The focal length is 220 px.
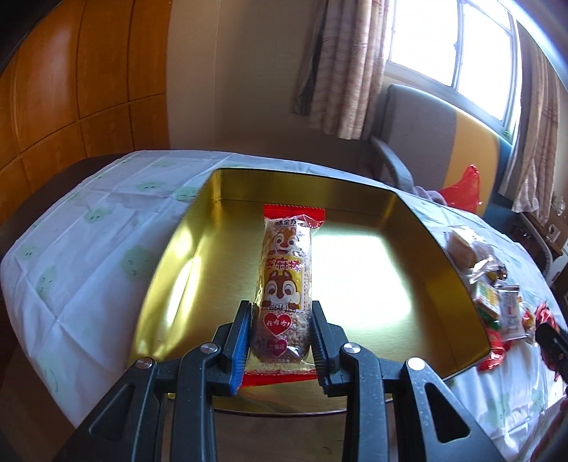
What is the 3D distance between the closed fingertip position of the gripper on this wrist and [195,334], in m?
0.084

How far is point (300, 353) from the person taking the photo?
0.307 feet

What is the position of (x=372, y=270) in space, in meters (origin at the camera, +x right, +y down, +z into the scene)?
(0.109, 0.026, 0.239)

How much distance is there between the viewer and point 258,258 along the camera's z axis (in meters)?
0.233

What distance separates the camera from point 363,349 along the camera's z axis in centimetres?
7.4

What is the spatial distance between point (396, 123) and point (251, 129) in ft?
2.915

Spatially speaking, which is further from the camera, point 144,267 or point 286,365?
point 144,267

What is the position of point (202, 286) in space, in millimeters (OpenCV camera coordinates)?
(-74, 37, 198)

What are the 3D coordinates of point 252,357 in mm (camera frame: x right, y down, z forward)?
(-13, 54, 97)

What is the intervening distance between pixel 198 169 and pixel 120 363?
1.232 feet

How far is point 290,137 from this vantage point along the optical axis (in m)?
1.242

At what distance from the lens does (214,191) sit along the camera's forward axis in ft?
0.924

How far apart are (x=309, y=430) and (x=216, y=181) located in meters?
0.294

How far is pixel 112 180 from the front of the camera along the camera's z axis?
0.373 m

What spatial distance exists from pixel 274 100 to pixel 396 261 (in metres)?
1.268

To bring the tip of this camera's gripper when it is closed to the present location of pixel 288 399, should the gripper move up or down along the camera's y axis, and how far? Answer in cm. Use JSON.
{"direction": "down", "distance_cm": 7.4}

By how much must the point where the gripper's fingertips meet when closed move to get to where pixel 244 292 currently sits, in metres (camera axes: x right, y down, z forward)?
(-0.032, 0.007, 0.068)

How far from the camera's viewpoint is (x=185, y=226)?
19.0cm

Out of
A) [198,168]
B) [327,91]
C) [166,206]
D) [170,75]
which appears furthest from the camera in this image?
[170,75]

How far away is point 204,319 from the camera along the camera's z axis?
0.568ft

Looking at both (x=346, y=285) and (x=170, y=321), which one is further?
(x=346, y=285)

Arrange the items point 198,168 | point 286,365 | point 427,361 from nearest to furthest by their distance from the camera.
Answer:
point 286,365, point 427,361, point 198,168

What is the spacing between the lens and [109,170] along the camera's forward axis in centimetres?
41.7

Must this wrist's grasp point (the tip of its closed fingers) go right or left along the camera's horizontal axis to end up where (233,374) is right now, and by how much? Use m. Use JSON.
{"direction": "left", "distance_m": 0.017}

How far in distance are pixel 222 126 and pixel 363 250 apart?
142.5 cm

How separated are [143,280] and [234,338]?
0.542 feet

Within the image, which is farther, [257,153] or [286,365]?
[257,153]
